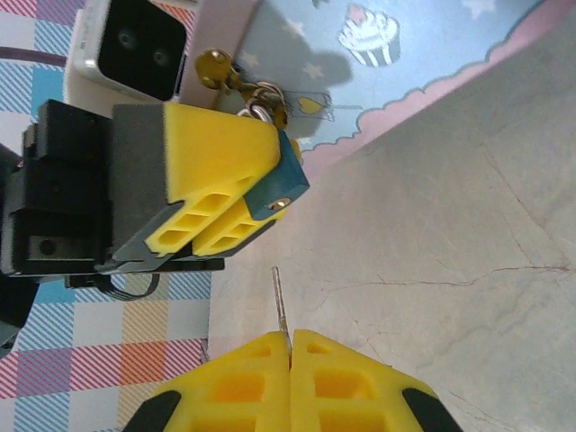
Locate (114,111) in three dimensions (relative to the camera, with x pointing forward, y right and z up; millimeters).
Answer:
(132, -64, 40)

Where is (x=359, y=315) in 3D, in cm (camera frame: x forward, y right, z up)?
(22.4, 4.8, -6.2)

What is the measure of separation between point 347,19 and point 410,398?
0.275 ft

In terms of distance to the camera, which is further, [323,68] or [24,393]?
[24,393]

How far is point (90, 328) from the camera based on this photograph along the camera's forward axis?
2.257 ft

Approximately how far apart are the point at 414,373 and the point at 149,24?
212 millimetres

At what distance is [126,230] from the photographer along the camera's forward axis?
120 mm

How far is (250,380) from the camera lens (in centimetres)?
7.2

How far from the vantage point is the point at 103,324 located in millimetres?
696

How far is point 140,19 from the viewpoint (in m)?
0.16

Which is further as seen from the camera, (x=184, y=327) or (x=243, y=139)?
(x=184, y=327)

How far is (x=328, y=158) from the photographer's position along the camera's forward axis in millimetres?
145

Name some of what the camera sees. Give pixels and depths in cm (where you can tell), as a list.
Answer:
- key [280, 301]
- tin [432, 72]: 8.7 cm
- padlock [283, 184]: 11.6 cm

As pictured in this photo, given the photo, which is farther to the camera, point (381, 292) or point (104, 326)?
point (104, 326)

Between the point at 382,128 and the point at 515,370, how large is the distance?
102 mm

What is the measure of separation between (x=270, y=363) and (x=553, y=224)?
0.11 metres

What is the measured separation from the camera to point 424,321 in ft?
0.57

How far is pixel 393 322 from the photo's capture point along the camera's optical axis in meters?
0.19
